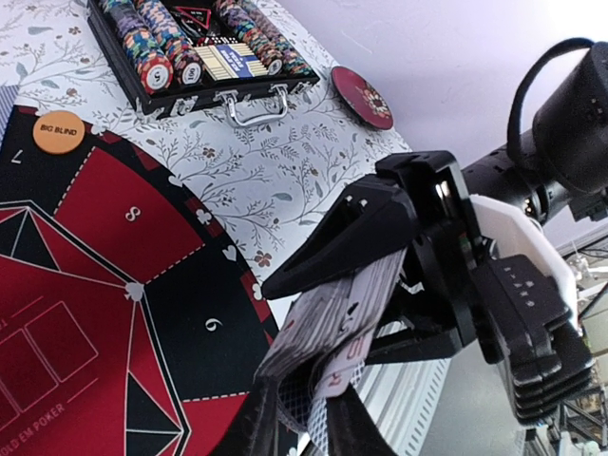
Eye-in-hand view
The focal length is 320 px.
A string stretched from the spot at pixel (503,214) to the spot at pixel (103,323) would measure 245mm.
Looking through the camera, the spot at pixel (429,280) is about 147mm away.
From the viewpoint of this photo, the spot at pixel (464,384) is 411mm away.
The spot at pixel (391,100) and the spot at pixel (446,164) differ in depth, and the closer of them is the spot at pixel (446,164).
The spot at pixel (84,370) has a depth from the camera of 168mm.
